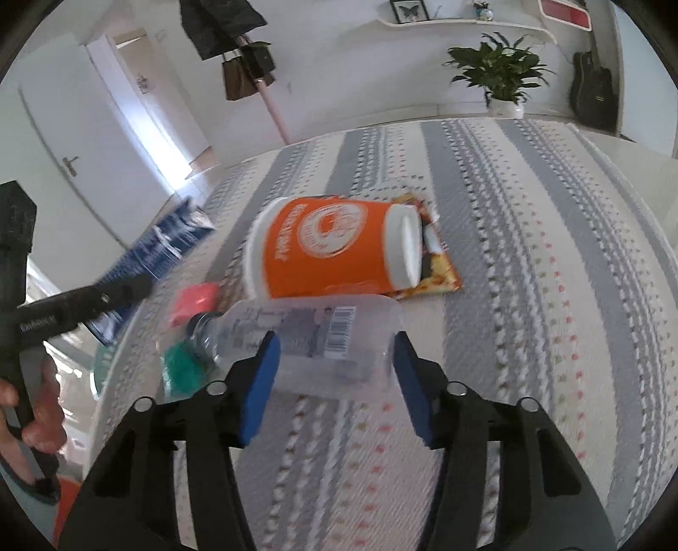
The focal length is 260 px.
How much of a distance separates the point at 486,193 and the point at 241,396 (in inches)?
10.08

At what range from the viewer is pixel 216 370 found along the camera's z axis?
18.8cm

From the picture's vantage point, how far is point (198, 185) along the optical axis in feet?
6.081

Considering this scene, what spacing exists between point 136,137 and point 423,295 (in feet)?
8.801

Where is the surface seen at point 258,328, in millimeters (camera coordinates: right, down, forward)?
(-44, 29, 138)

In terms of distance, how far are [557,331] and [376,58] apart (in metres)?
1.549

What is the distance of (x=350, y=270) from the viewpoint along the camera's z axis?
0.154m

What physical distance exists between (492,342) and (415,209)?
98 mm

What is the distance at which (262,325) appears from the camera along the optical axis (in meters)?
0.137

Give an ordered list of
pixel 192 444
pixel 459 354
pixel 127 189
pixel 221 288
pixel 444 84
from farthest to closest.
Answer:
pixel 127 189 > pixel 444 84 > pixel 221 288 > pixel 459 354 > pixel 192 444

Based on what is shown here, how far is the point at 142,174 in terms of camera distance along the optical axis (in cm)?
170.0

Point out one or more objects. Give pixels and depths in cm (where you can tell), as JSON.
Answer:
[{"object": "orange paper cup", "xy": [326, 250], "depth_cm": 15.8}, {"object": "pink scrap", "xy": [195, 301], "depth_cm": 23.0}, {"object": "clear plastic bottle", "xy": [314, 339]}, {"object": "green scrap", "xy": [182, 369], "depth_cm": 17.5}, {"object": "snack wrapper", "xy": [437, 271], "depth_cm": 17.1}]

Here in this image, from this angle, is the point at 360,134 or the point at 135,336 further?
the point at 360,134

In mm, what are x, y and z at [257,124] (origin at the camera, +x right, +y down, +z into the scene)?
(-547, -1014, 1492)

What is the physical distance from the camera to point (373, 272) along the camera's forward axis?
0.492 feet

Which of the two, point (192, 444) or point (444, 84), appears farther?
point (444, 84)

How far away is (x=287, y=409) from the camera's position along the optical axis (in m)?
0.156

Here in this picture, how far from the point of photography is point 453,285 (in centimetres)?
16.6
